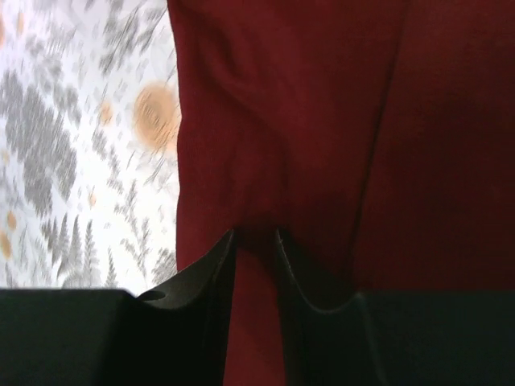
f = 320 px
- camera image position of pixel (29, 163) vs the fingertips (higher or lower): higher
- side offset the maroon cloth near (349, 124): right 0.04 metres
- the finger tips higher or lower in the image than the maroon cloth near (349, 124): lower
